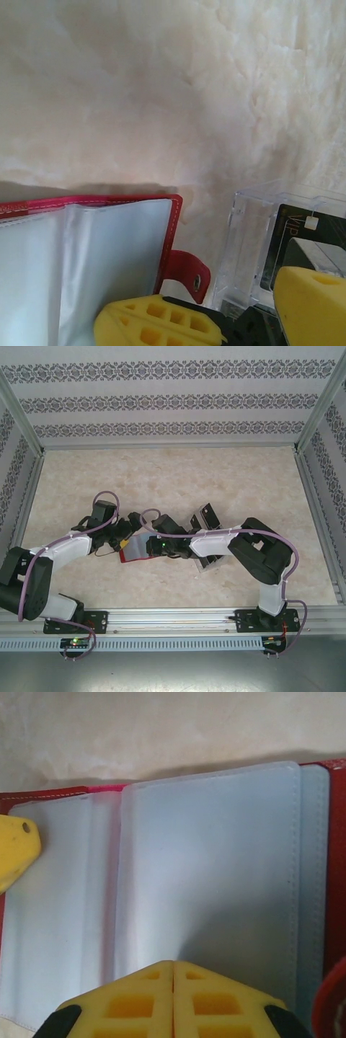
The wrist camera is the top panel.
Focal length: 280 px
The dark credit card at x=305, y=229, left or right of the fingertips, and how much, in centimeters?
Right: 14.6 centimeters
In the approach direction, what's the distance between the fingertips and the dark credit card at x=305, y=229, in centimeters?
12.6 centimeters
